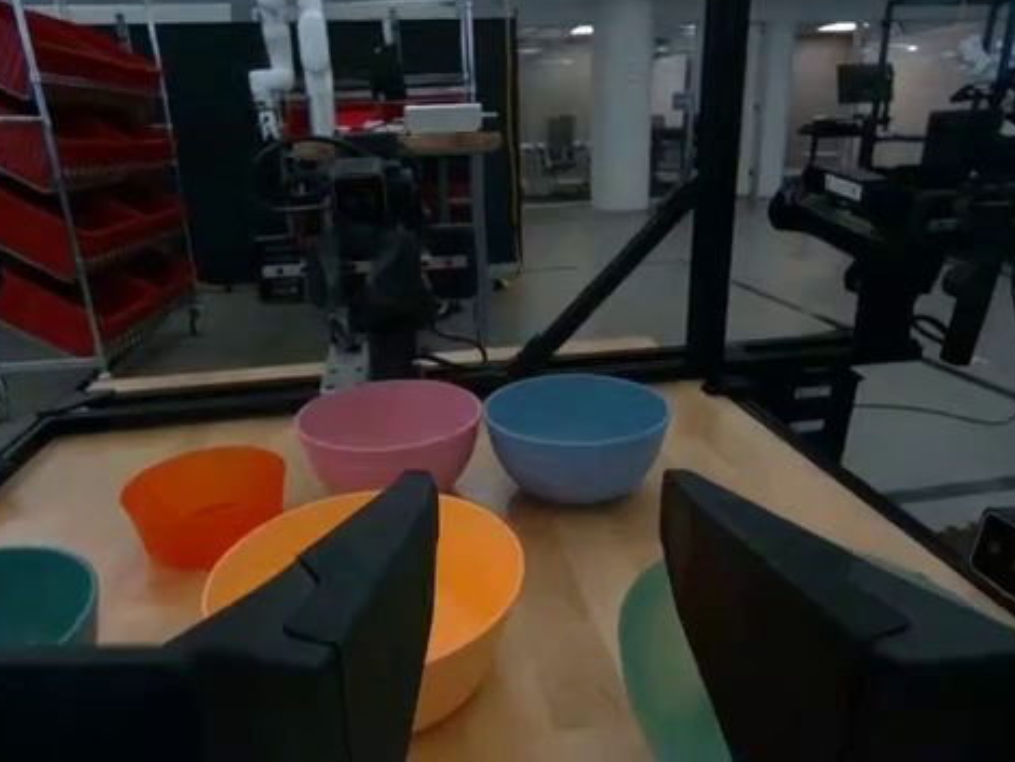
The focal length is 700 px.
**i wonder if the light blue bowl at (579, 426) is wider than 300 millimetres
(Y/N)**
N

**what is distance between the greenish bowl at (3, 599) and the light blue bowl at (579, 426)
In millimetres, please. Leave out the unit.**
448

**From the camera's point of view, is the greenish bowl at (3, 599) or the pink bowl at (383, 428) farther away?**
pink bowl

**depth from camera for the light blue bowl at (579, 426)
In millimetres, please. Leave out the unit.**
649

